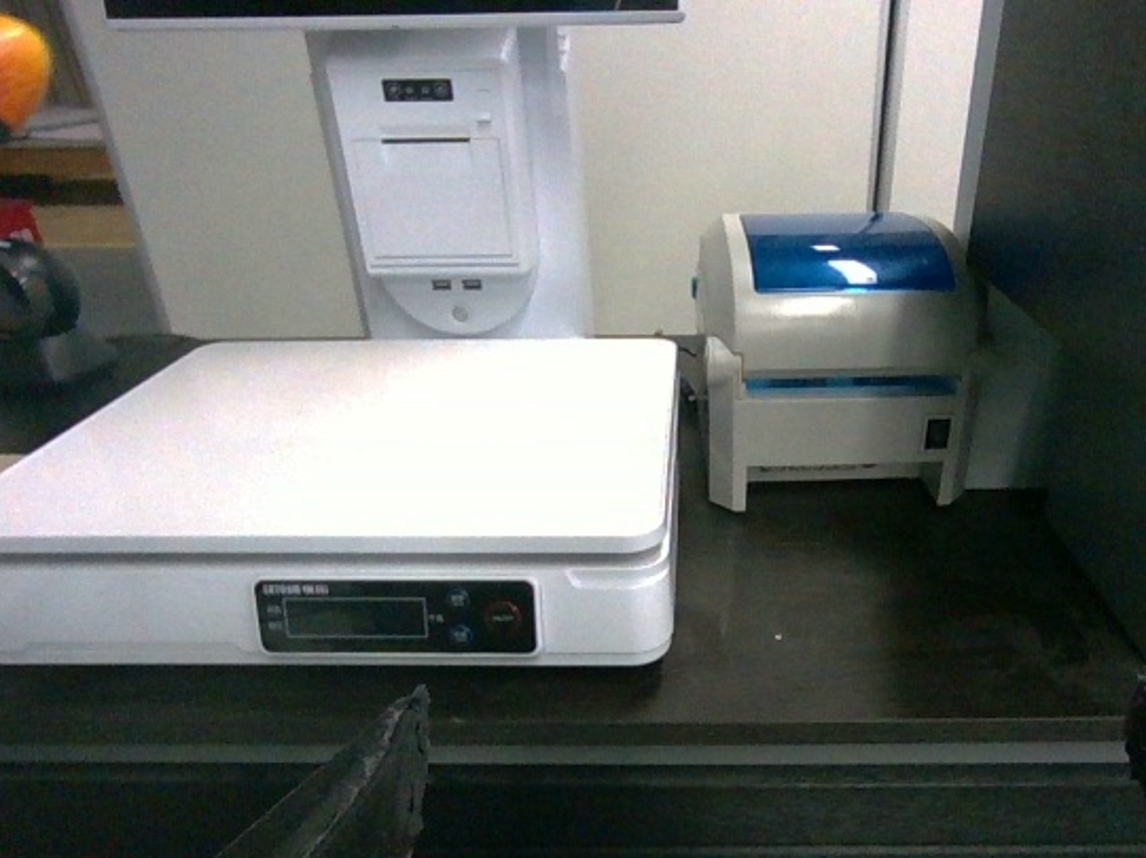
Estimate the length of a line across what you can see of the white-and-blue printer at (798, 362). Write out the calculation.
Actual size ≈ 16.6 cm
Edges: (704, 362), (973, 362)
Apparent size = 973 - 704 = 269 px
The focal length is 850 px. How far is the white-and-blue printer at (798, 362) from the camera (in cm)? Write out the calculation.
Distance from the camera = focal length × actual size / apparent size = 850 × 16.6 / 269 = 52.5 cm
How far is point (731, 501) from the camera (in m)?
0.569
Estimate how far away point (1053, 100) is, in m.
0.387
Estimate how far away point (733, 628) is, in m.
0.463
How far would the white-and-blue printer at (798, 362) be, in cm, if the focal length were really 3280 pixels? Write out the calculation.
Distance from the camera = focal length × actual size / apparent size = 3280 × 16.6 / 269 = 202.4 cm
